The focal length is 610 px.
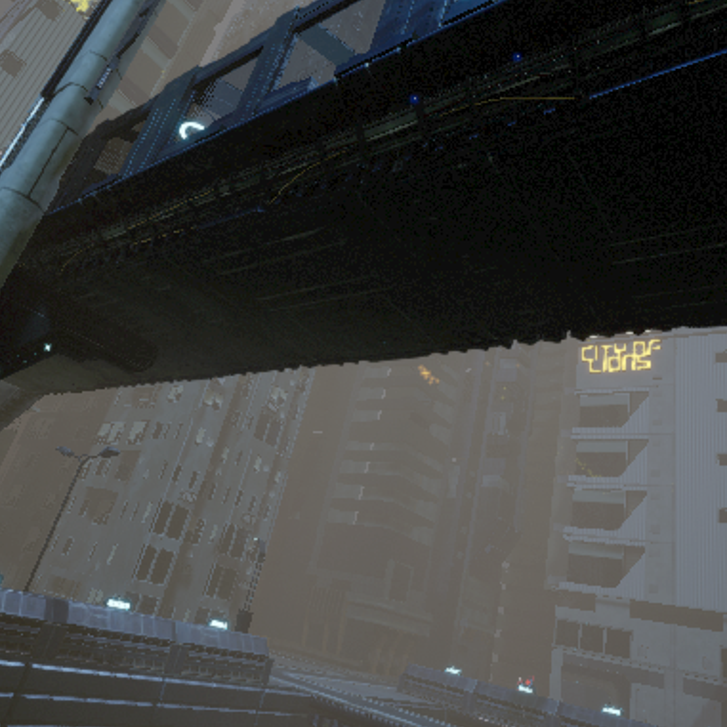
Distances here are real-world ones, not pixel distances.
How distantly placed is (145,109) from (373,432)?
198ft

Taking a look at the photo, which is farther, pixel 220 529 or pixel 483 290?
pixel 220 529

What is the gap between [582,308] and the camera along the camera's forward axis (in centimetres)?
869

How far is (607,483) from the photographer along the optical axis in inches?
2719

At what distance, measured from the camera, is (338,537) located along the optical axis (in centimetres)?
6777

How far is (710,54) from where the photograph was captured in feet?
15.8

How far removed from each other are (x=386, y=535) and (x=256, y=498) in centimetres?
1893

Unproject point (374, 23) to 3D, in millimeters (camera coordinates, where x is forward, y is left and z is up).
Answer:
(70484, -1475, 40369)

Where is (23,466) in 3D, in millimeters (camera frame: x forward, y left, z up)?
(55009, 29231, -8733)

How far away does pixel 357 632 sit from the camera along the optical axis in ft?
199

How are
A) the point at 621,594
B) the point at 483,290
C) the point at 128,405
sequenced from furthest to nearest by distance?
the point at 621,594 > the point at 128,405 > the point at 483,290

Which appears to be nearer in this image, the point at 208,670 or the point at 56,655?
the point at 56,655

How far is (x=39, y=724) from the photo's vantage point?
23.7 metres

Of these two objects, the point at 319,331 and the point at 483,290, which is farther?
the point at 319,331

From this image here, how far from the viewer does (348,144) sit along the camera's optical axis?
7.32m

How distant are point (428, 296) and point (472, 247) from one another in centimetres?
158

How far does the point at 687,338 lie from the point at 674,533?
22.9 metres

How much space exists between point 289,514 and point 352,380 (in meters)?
17.4

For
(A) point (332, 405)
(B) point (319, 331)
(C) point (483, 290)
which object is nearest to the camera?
(C) point (483, 290)

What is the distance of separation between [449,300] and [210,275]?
4.10m

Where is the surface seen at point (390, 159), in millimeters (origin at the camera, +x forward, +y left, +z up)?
(7111, -330, 2433)

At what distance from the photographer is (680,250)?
7.08m

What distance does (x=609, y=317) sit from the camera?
8755 mm
